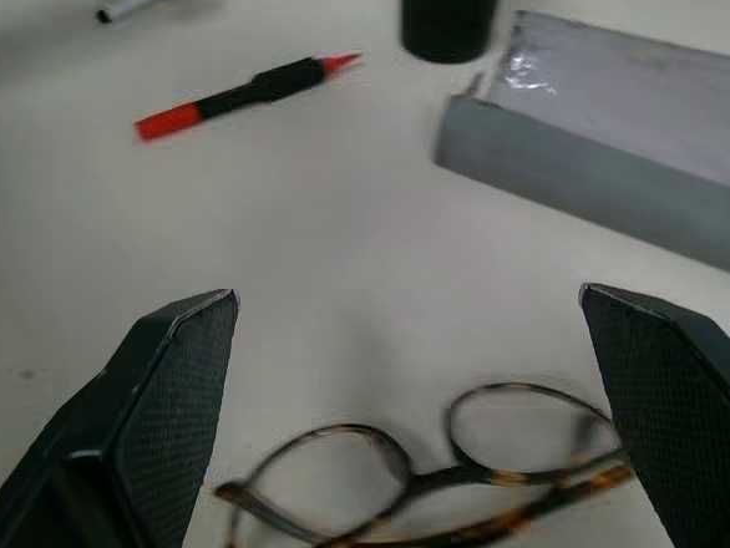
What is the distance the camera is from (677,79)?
0.811ft

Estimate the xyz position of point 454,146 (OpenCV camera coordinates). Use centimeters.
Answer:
(4.1, -5.9, 22.7)

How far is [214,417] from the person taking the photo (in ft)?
0.282

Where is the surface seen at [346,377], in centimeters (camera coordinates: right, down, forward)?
(-0.6, 3.7, 17.5)

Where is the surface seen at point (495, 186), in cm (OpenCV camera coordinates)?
(6.2, -4.2, 23.4)

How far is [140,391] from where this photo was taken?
0.200 feet

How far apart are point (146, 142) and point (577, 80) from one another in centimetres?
23.4

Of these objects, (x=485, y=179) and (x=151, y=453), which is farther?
(x=485, y=179)

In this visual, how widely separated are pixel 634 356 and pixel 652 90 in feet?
0.757

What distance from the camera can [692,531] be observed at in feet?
0.222

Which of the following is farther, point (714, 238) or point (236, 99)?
point (236, 99)

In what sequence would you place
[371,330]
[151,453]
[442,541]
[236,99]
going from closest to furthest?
[151,453]
[442,541]
[371,330]
[236,99]

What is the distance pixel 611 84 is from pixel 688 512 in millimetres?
252

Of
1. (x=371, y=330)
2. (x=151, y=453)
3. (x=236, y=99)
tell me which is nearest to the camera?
(x=151, y=453)

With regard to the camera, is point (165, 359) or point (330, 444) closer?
point (165, 359)

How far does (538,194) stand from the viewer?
0.225m

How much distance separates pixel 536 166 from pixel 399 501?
0.149 meters

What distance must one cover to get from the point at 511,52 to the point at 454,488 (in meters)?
0.233

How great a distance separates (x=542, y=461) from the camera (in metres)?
0.157

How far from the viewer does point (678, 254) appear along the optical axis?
212 mm

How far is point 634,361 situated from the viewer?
0.272 ft

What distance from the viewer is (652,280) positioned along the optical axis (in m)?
0.203

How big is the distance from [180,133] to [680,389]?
9.93 inches
